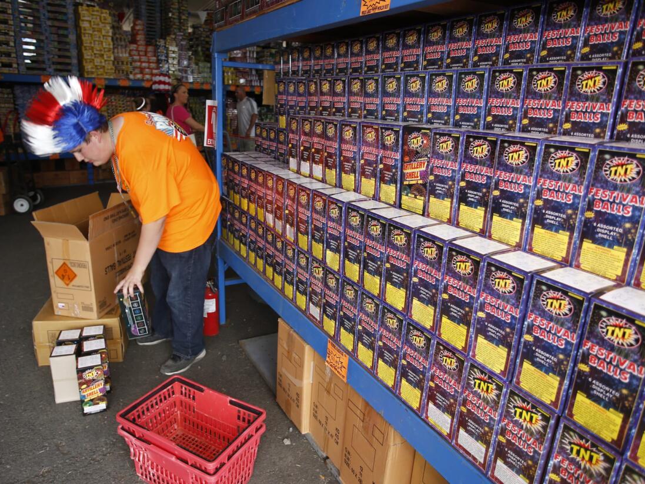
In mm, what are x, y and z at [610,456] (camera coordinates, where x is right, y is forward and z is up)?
(610, 953, -454)

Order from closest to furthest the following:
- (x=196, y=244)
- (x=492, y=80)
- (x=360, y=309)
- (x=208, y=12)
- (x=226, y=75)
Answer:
(x=492, y=80)
(x=360, y=309)
(x=196, y=244)
(x=226, y=75)
(x=208, y=12)

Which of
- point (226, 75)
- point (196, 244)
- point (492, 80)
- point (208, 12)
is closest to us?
point (492, 80)

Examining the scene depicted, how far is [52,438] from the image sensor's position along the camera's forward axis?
229 centimetres

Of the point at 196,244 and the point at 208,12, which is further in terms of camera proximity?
the point at 208,12

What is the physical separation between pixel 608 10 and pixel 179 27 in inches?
381

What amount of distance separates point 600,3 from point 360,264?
1036 millimetres

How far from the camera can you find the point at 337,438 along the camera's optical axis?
2.06 metres

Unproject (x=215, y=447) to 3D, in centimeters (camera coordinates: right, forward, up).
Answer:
(-52, 223, -101)

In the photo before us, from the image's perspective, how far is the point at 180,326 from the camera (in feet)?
9.41

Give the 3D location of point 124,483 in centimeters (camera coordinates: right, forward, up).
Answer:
(-88, 204, -108)

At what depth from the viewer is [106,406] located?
98.0 inches

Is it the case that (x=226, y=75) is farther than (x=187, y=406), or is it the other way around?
(x=226, y=75)

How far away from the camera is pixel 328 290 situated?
75.1 inches

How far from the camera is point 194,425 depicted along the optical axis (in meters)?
2.34

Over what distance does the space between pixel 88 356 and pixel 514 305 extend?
2.29 m

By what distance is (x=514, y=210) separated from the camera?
124 cm

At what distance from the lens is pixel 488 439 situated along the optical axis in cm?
123

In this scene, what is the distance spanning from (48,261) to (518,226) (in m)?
2.75

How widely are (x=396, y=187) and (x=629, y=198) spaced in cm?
79

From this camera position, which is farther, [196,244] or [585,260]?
[196,244]

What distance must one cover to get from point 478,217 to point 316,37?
175 cm

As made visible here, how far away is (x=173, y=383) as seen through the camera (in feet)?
7.67
